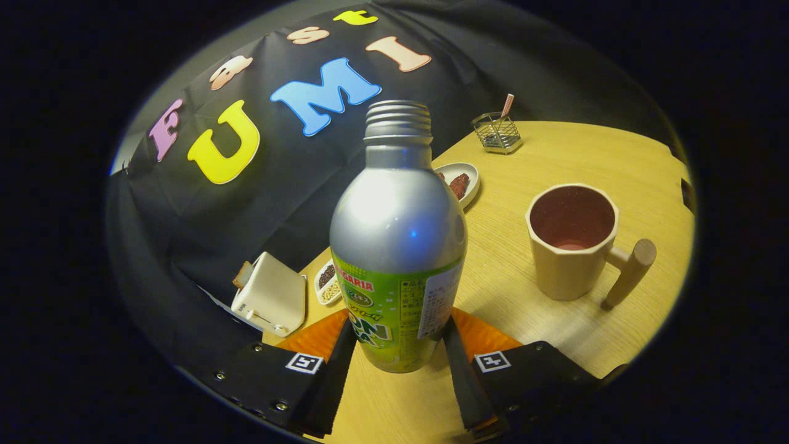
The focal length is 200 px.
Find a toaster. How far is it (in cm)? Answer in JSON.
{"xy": [271, 296], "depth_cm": 31.9}
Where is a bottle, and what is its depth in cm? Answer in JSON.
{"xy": [397, 247], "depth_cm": 7.0}
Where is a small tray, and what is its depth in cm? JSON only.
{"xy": [328, 284], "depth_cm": 40.2}
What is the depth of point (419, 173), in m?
0.079
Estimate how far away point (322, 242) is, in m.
0.666
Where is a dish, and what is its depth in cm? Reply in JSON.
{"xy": [473, 182], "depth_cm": 37.7}
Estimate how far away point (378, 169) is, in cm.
8.0
